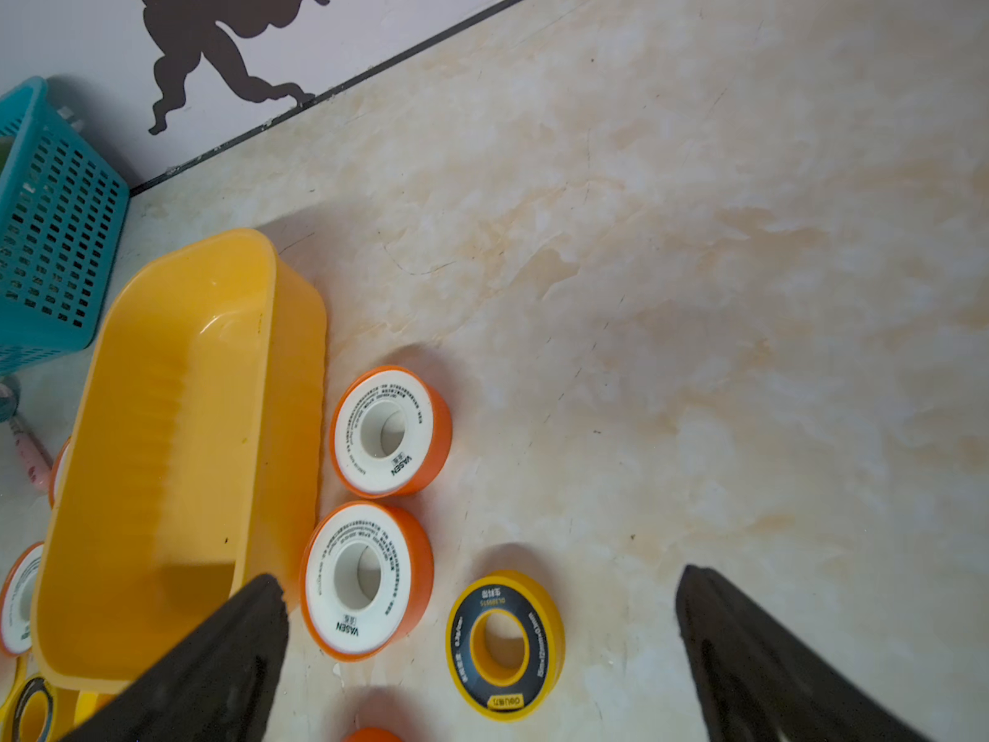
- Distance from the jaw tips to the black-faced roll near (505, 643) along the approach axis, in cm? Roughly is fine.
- 7 cm
